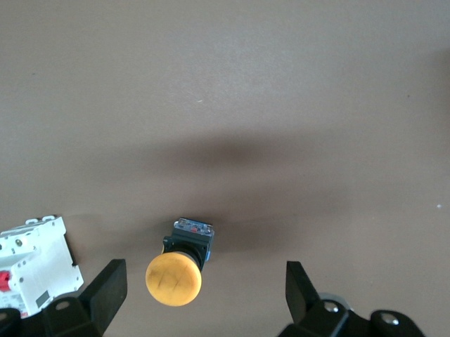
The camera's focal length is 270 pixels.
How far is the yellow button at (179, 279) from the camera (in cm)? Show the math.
Actual span ≈ 3.8 cm
Opposite edges: (145, 279), (201, 279)
Span in pixels = 201 - 145 = 56 px
Depth = focal length × actual span / span in pixels = 270 × 3.8 / 56 = 18.3 cm
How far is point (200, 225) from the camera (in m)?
0.25
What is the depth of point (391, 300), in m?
0.27
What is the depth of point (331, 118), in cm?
23.6
